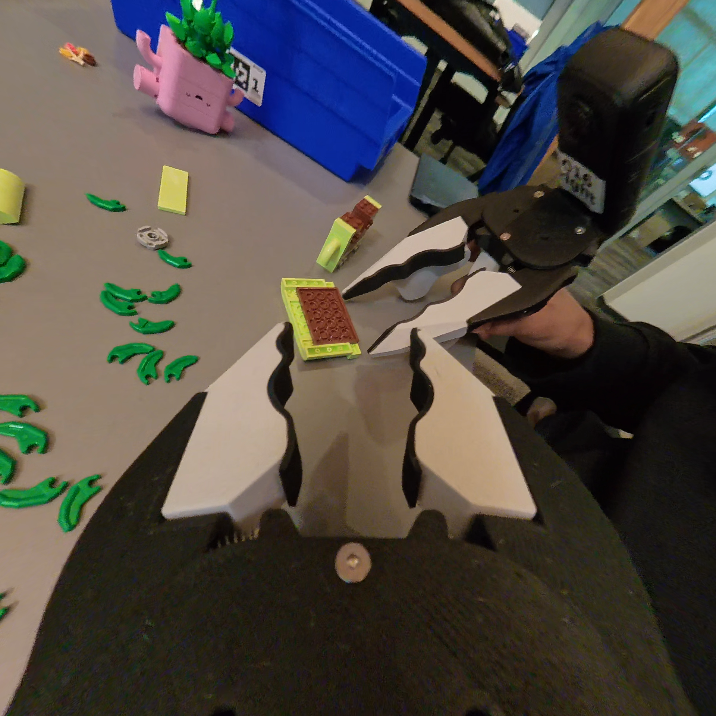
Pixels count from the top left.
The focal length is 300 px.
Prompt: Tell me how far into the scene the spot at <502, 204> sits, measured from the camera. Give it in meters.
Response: Looks like 0.208 m.

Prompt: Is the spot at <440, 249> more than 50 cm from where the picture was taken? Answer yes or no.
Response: No.

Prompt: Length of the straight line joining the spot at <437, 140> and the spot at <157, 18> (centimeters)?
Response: 206.9 cm or so.

